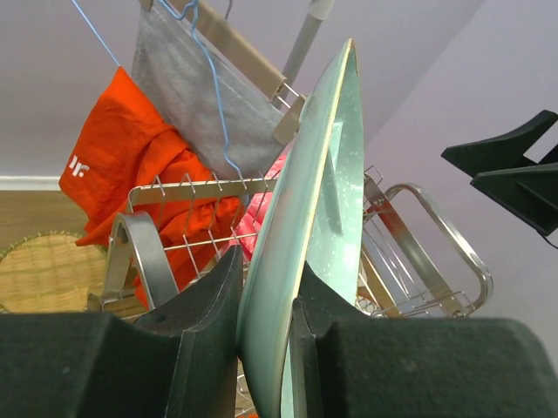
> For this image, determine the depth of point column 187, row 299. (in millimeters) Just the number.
90
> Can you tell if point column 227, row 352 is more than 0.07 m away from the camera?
yes
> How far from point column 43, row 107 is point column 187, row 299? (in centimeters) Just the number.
66.0
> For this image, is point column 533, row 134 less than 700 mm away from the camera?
yes
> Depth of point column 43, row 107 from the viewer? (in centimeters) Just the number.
58.4
